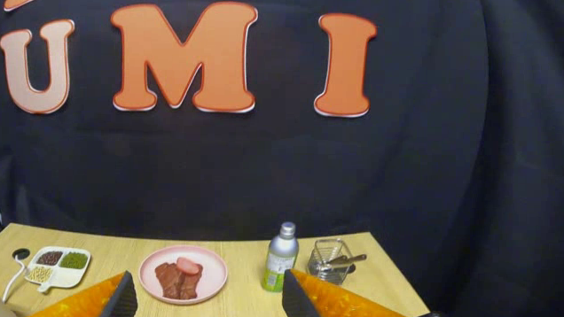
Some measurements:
Query: Which object, the point at (84, 163) or the point at (99, 274), has more distance to the camera?
Result: point at (84, 163)
Query: Which has the lower depth value, the point at (127, 96) or the point at (421, 178)?
Result: point at (127, 96)
Query: Any idea how far the point at (127, 96) is from the point at (99, 274) in mm?
Result: 539
Query: Please report the distance between the lens and the point at (272, 203). Measure in mm.
Result: 850
Query: Depth reading at the point at (356, 220) in mm?
Result: 917
Query: Could you tell me how far apart the point at (356, 220) and the point at (272, 203) really are in mm?
Result: 295
Query: If I drew a straight line from the point at (84, 163) to the point at (421, 178), how long would it be in mm?
Result: 1078
